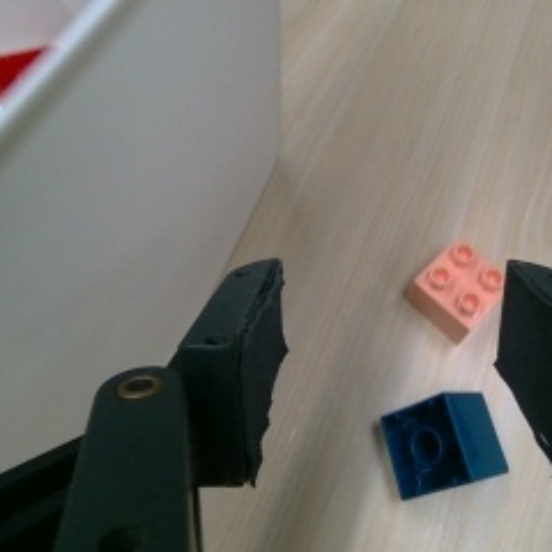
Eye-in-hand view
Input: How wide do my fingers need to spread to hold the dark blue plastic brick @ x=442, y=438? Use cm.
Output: The span of the dark blue plastic brick @ x=442, y=438 from edge to edge is 4.0 cm.
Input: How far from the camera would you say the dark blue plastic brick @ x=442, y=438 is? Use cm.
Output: The dark blue plastic brick @ x=442, y=438 lies at roughly 18.2 cm from the camera.
